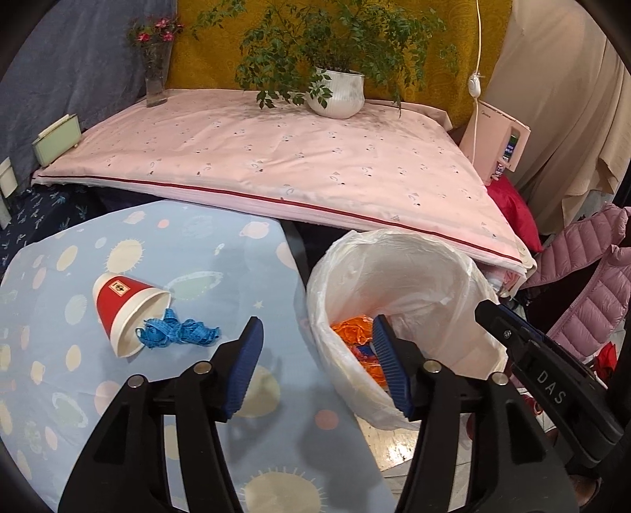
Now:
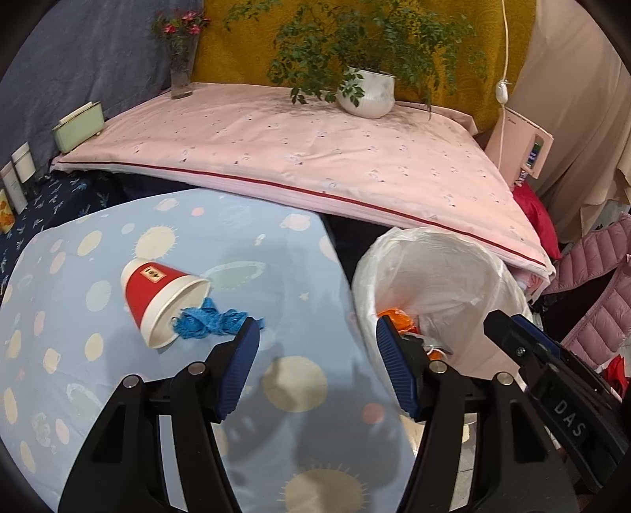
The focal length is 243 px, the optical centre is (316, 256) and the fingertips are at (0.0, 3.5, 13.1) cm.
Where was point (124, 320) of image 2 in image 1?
[98, 332]
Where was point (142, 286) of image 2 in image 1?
[110, 299]
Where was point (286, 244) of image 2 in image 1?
[243, 252]
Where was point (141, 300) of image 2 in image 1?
[110, 312]
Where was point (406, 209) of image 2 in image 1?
[365, 211]
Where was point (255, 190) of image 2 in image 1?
[216, 200]
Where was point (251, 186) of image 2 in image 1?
[212, 196]
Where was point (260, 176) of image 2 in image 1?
[220, 185]
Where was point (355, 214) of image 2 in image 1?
[315, 219]
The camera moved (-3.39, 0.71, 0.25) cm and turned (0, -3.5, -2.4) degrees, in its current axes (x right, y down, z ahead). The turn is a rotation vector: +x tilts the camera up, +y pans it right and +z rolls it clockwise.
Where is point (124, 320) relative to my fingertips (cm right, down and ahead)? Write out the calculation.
In image 1: (98, 332)
Lens distortion: too large to triangulate
Depth by eye ≈ 19.4 cm
Right of the camera ≈ -20.6 cm
Down from the camera ≈ 6.9 cm
From the fingertips = (right, down, depth) − fingertips = (-20.6, 6.9, 19.4) − (0.0, 3.5, 13.1) = (-20.6, 3.4, 6.3) cm
Would closing now pinch that exact spot? no
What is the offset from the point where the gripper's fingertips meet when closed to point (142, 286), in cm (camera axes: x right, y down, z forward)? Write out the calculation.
In image 1: (110, 299)
Lens distortion: too large to triangulate
Depth by eye ≈ 18.5 cm
Right of the camera ≈ -16.4 cm
Down from the camera ≈ 2.8 cm
From the fingertips = (right, down, depth) − fingertips = (-16.4, 2.8, 18.5) − (0.0, 3.5, 13.1) = (-16.4, -0.7, 5.4) cm
Would closing now pinch that exact spot? no
